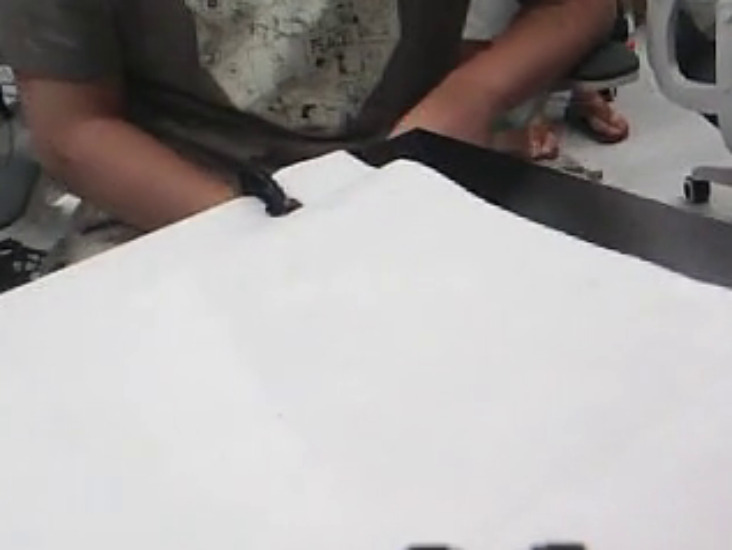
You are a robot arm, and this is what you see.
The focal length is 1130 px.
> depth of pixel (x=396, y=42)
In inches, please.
41.4
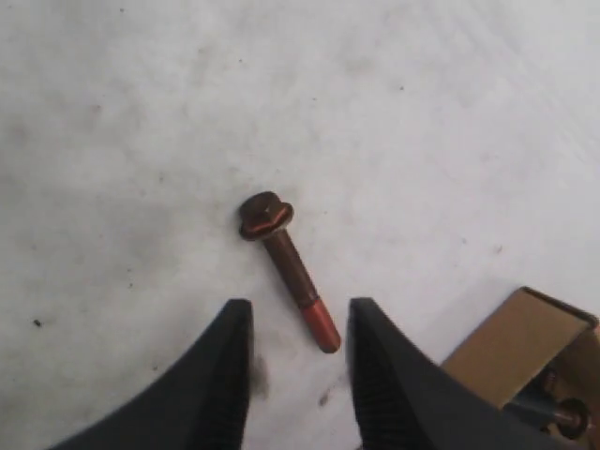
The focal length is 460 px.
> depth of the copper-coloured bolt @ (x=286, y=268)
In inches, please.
6.8
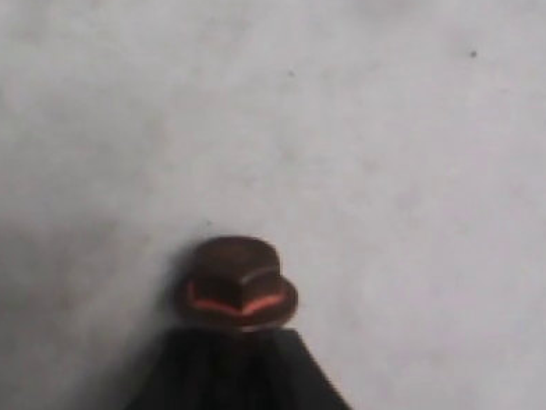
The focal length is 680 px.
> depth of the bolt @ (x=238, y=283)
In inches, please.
4.3
